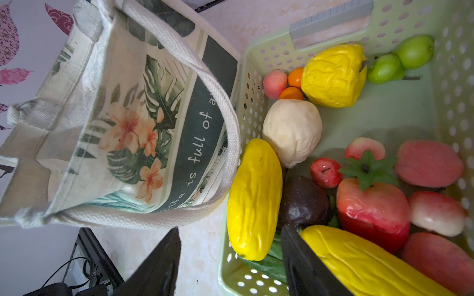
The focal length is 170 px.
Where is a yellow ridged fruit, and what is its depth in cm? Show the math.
Position in the image: (257, 184)
Opposite edges: (229, 195), (280, 203)
Span in the image = √((280 - 229)² + (203 - 195)²) = 52 px
Physical span ≈ 5.3 cm
Depth = focal length · physical span / span in the image = 170 · 5.3 / 52 = 17.3 cm
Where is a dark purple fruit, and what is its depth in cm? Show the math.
Position in the image: (305, 206)
Opposite edges: (281, 201), (330, 207)
Span in the image = √((330 - 281)² + (207 - 201)²) = 49 px
Physical span ≈ 4.9 cm
Depth = focal length · physical span / span in the image = 170 · 4.9 / 49 = 17.0 cm
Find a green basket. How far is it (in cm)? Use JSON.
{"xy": [400, 111], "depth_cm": 19.0}
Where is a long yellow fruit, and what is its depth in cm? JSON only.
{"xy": [367, 269], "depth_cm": 12.2}
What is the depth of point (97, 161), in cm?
11.2
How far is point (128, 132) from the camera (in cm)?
12.8
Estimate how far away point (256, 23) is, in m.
0.358
